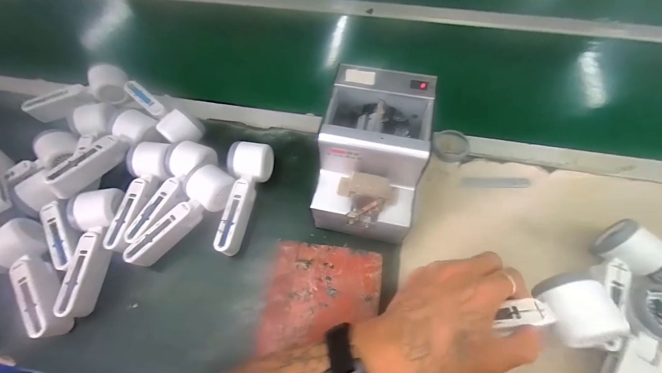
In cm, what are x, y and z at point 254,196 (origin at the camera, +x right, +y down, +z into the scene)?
(-11.2, 1.4, 43.2)

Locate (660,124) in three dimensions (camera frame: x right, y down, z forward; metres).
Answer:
(1.097, -0.208, 0.988)

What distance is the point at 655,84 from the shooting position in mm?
997

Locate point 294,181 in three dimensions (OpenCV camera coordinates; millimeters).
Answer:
(-57, -8, 469)

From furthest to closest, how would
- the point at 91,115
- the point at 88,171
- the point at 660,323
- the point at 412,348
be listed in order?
the point at 91,115 > the point at 88,171 > the point at 660,323 > the point at 412,348

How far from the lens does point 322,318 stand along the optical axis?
34.3 cm

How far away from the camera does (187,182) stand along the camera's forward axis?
41.0 centimetres

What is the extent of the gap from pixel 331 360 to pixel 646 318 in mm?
354

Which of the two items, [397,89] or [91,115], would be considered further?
[91,115]

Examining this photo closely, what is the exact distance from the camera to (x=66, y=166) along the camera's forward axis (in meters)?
0.381

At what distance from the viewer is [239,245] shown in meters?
0.416

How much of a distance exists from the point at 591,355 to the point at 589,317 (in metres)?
0.145

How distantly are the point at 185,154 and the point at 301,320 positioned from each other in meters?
0.276

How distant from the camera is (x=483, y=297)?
0.777 ft

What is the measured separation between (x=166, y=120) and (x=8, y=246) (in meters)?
0.248

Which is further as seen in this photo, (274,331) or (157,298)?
(157,298)

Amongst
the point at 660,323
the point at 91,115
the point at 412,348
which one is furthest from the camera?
the point at 91,115

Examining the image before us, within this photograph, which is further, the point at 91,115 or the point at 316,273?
the point at 91,115

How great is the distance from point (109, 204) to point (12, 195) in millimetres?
118

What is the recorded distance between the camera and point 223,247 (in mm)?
384

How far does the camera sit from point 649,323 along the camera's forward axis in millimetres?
321

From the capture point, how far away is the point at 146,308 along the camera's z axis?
389mm

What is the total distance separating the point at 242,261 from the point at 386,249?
0.204m
